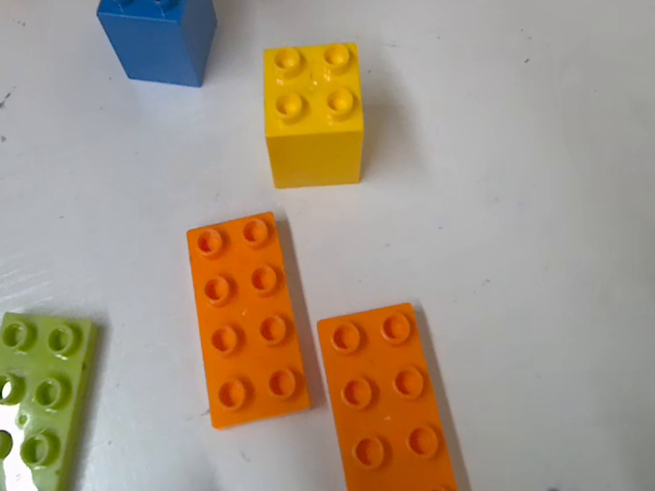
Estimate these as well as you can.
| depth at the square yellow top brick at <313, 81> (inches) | 7.9 |
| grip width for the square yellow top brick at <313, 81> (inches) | 1.3 |
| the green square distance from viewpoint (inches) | 7.5 |
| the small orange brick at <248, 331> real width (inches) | 1.2 |
